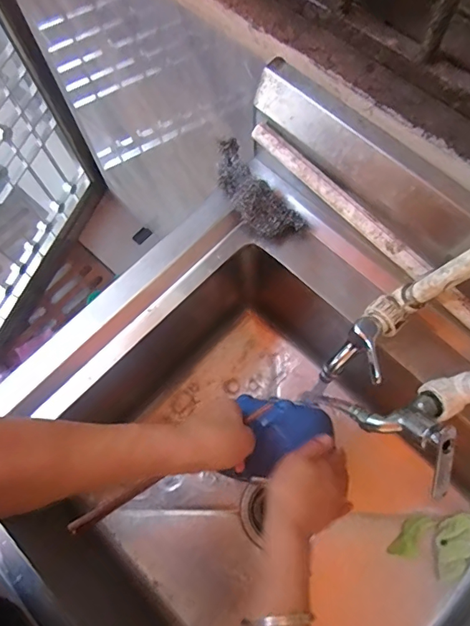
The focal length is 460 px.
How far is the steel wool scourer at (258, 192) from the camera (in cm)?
55.6
